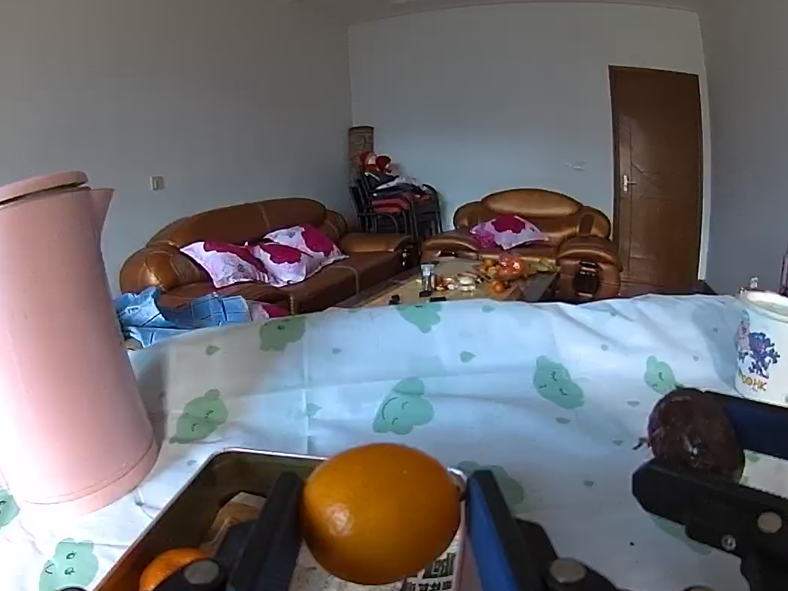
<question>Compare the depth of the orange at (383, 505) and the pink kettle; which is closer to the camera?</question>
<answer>The orange.</answer>
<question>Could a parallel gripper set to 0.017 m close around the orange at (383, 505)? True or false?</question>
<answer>False.</answer>
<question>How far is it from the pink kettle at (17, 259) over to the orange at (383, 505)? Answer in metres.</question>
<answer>Approx. 0.265 m.</answer>
